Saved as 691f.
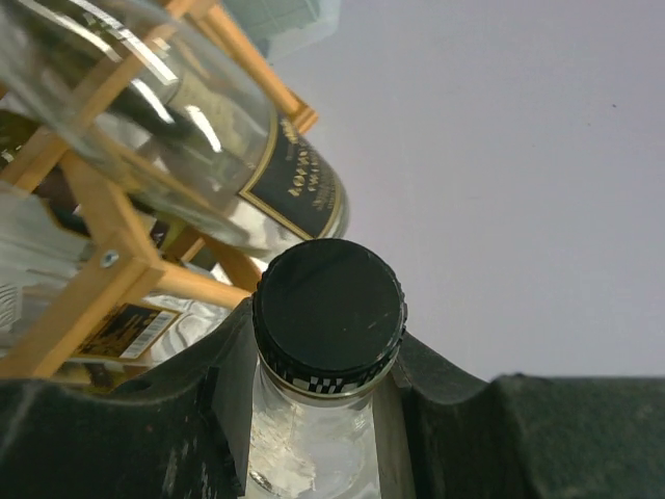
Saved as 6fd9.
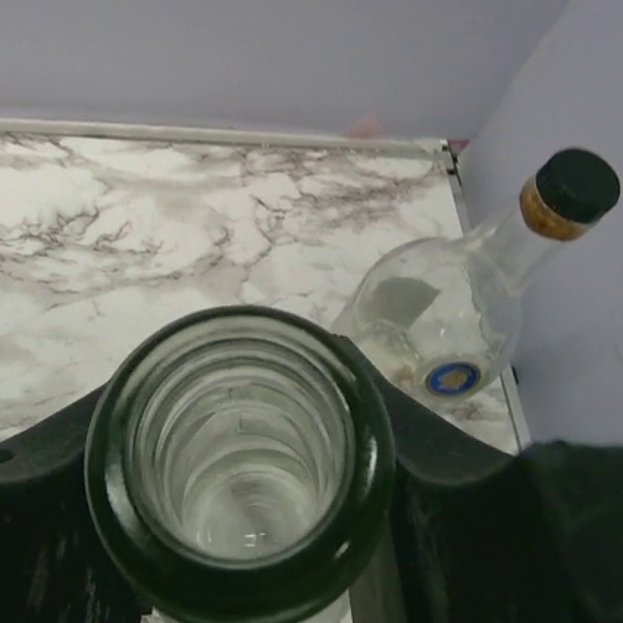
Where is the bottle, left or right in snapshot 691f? Left
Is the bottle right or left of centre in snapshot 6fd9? Right
